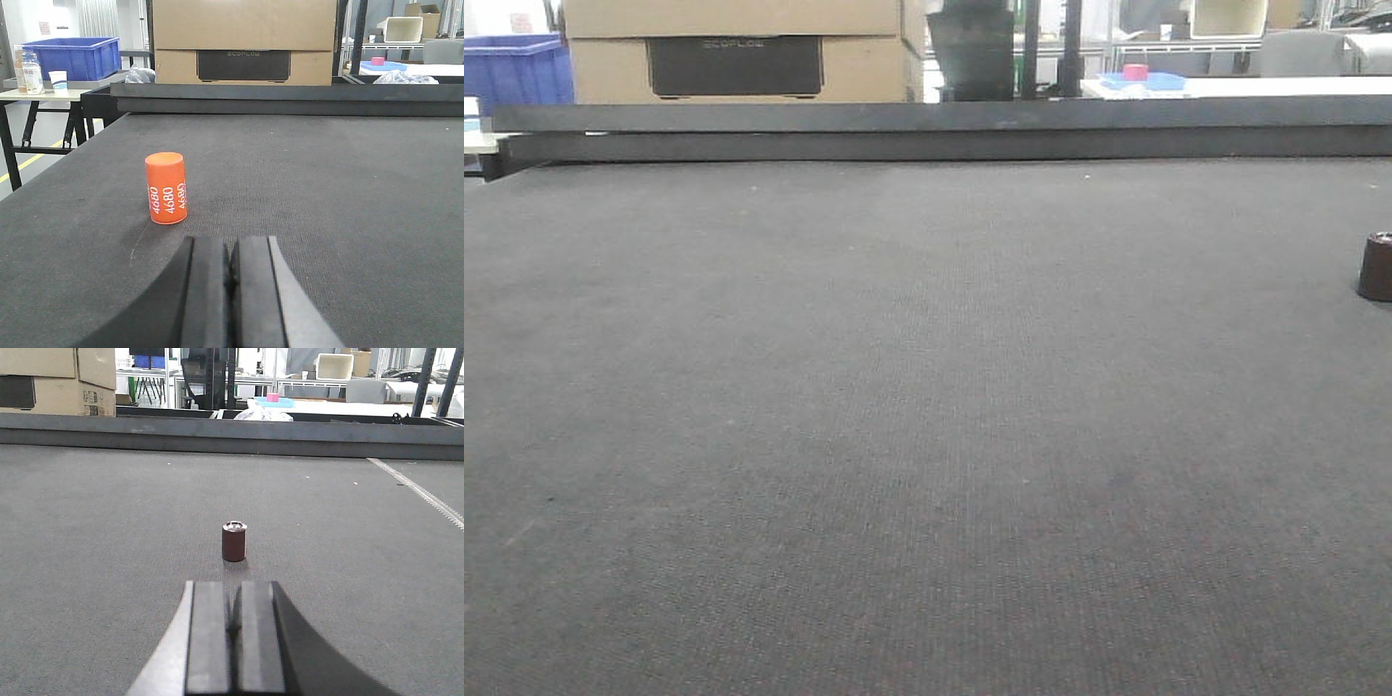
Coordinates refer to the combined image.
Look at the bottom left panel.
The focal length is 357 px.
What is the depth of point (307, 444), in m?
0.927
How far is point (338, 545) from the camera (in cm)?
48.3
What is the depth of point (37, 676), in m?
0.273
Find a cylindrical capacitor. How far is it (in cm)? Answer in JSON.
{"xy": [233, 541], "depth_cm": 42.7}
